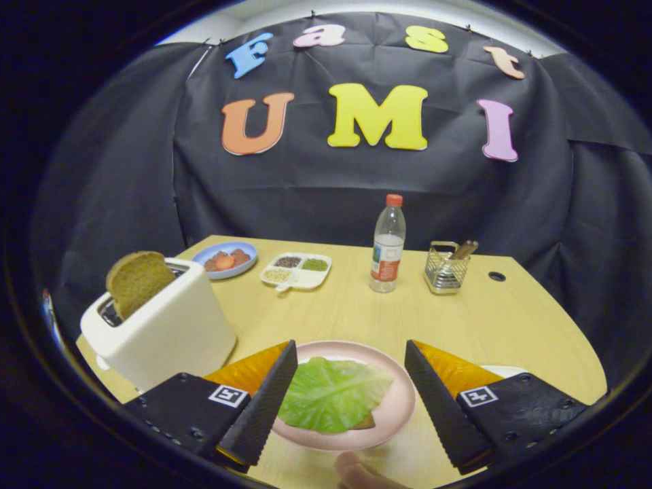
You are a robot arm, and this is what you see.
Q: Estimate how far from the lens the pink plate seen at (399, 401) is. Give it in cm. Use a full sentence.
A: Measured from the camera, the pink plate seen at (399, 401) is 18.9 cm away.
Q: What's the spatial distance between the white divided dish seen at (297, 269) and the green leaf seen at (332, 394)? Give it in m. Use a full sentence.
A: Taking depth into account, the white divided dish seen at (297, 269) and the green leaf seen at (332, 394) are 0.382 m apart.
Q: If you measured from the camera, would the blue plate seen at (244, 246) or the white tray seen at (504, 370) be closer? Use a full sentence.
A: Looking at the blue plate seen at (244, 246) and the white tray seen at (504, 370), the camera sits closer to the white tray.
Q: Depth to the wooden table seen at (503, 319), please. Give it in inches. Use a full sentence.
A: Measured from the camera, the wooden table seen at (503, 319) is 12.2 in away.
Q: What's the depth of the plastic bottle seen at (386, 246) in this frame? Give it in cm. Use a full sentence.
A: Measured from the camera, the plastic bottle seen at (386, 246) is 42.0 cm away.
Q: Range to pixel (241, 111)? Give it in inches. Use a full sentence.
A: The camera is separated from pixel (241, 111) by 27.4 in.
